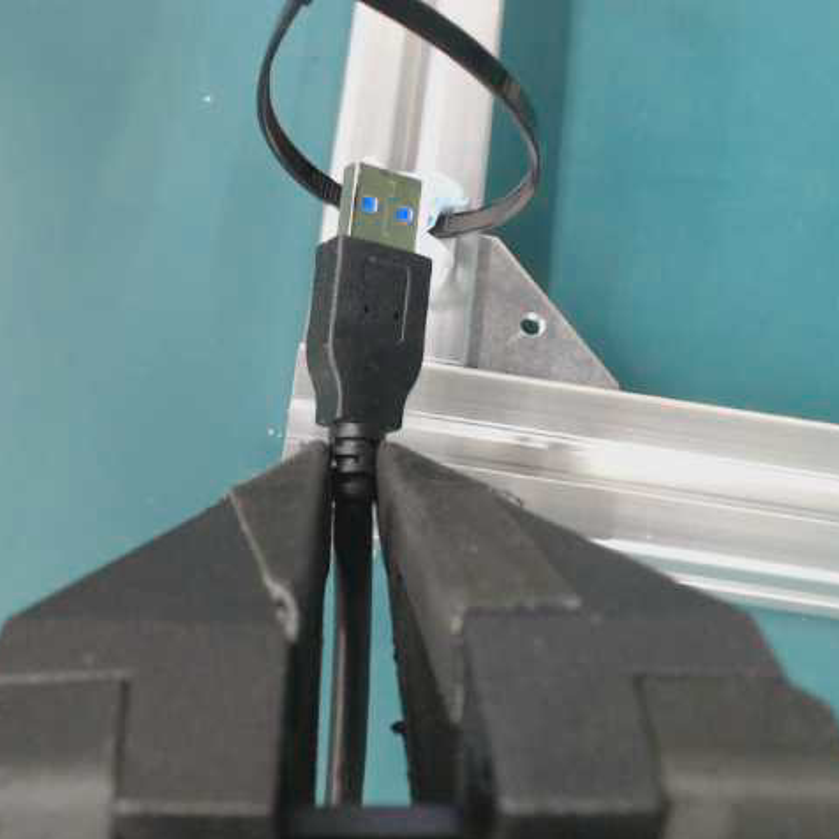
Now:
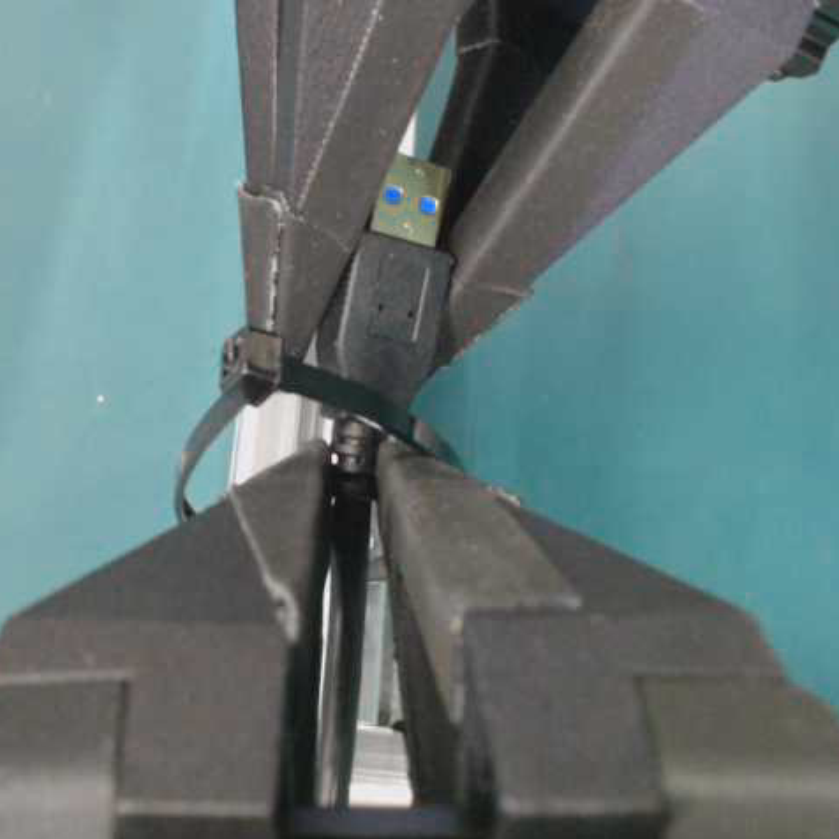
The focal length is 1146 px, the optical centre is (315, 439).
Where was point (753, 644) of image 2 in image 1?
on the gripper
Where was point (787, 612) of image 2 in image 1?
[837, 358]
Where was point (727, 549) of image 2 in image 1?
[779, 298]
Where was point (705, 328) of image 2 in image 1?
[768, 97]
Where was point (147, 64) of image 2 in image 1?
out of view
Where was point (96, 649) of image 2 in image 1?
on the gripper
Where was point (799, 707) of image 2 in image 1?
on the gripper
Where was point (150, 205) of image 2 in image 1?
out of view
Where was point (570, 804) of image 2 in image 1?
on the gripper
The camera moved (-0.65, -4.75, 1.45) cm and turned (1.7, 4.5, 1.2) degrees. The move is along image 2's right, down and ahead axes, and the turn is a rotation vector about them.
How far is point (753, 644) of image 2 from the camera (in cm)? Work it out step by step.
Same point in image 1: it moves with the camera, so can't triangulate
Estimated depth ~ 7.8 cm
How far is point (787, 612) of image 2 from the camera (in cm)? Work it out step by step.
Same point in image 1: (837, 358)
Lens distortion: small
Without the rotation = (837, 358) rotated by (-1.7, -4.5, -1.2) degrees = (730, 385)
Disparity in y = 385 - 612 = -227 px
Pixels from centre = 385 - 439 = -54 px
Depth = (focal length * move down - pixels from centre * move ahead) / disparity = (1146 * (-4.75) - (-54) * 1.45) / (-227) = (-5443.5 - (-78.3)) / (-227) = -5365.2 / (-227) = 23.6 cm
